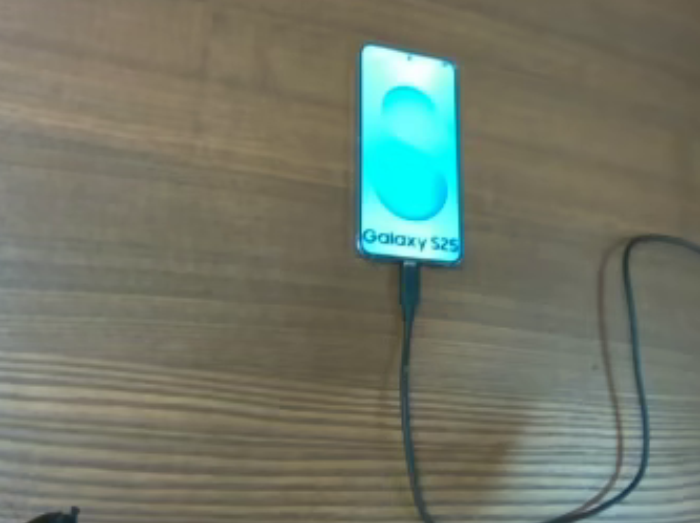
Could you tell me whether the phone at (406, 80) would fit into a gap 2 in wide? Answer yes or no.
No

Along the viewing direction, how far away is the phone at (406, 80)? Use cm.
45.1 cm

